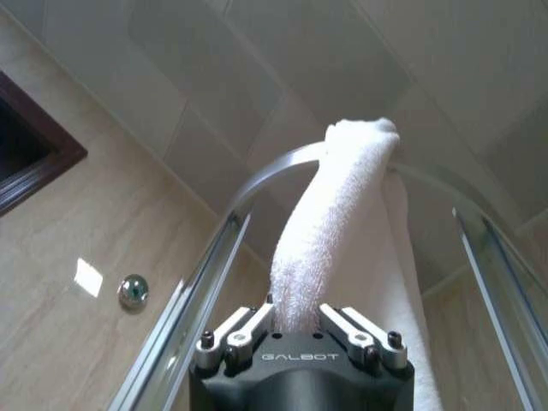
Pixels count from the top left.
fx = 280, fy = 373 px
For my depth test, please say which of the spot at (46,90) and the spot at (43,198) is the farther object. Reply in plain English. The spot at (46,90) lies farther out.
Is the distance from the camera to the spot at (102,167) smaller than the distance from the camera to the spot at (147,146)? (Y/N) Y
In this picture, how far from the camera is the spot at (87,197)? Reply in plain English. About 99.5 centimeters from the camera.
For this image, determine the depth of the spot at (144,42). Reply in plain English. About 106.8 centimeters from the camera.
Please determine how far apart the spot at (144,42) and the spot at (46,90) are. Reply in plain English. I get 43.1 centimeters.
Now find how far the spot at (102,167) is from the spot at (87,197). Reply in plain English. Around 13.0 centimeters, point to point.
